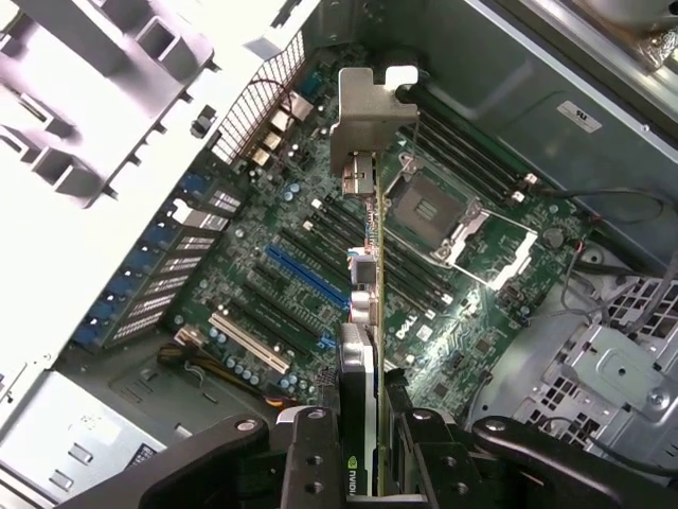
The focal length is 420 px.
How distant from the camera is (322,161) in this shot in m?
0.392

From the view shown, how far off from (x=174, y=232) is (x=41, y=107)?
0.219 meters

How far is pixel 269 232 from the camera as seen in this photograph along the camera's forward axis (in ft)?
1.283

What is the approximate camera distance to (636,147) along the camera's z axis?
273 millimetres

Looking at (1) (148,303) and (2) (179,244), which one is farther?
(1) (148,303)

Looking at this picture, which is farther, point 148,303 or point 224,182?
point 148,303

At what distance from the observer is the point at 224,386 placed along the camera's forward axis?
0.371 m

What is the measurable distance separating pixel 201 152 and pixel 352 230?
176mm

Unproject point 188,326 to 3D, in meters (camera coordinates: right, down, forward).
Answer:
(-0.139, 0.062, 0.387)

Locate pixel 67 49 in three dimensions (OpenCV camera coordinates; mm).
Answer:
(-262, -204, 400)

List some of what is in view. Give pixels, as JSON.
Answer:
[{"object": "gpu", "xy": [377, 297]}]

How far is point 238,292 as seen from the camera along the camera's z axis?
392mm

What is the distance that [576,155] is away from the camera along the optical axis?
0.331m

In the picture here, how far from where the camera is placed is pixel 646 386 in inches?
12.76

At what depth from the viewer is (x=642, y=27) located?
1.362 feet

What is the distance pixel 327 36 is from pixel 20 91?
31.0cm

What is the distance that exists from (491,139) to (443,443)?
356mm

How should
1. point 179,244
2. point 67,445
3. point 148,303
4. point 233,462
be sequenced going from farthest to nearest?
point 148,303, point 179,244, point 67,445, point 233,462
